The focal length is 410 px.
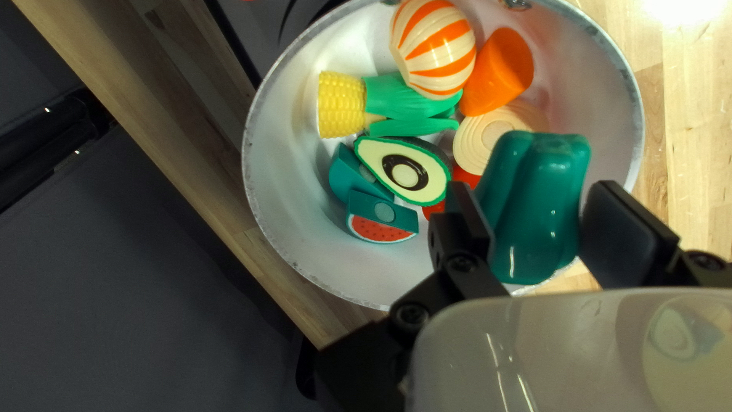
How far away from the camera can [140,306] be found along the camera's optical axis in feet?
1.376

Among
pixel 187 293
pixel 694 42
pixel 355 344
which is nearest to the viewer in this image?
pixel 355 344

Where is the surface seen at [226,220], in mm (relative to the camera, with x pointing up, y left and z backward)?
(-9, 148, -429)

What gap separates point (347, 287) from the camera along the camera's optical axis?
25.3 cm

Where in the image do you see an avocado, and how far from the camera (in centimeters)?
[366, 149], 24.8 centimeters

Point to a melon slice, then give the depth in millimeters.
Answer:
(377, 231), 276 millimeters

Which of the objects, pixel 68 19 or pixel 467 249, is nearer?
pixel 467 249

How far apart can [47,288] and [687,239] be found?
0.606 m

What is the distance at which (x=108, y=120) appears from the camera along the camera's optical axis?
433 millimetres

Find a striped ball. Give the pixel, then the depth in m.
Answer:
(432, 58), 0.197 m

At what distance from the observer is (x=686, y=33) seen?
300 millimetres

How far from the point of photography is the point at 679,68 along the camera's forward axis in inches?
12.44

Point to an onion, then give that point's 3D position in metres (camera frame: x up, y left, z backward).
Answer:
[473,142], at (0.041, -0.064, -0.240)

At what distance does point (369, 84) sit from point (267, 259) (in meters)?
0.296

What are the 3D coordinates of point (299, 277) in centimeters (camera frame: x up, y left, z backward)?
(-7.9, 7.8, -47.9)

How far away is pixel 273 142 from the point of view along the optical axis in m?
0.216

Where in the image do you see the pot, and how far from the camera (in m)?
(284, 201), 0.236 m

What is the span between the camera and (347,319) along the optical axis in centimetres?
52.2

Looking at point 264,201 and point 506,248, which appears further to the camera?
point 264,201

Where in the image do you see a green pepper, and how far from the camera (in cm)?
(535, 213), 14.1 cm

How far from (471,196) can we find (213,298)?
1.512 feet

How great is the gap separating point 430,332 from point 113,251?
0.427m

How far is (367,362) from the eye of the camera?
9.2cm
